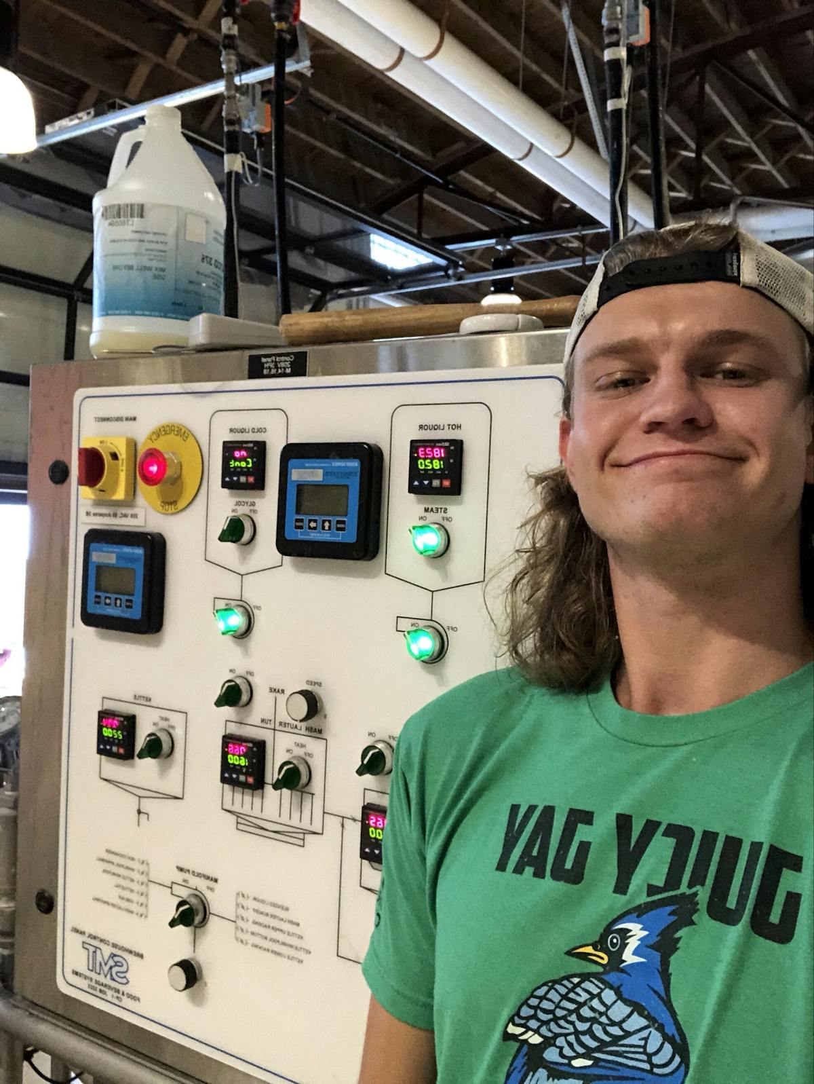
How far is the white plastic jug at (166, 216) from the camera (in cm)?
130.7
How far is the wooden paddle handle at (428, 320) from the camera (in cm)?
110.2
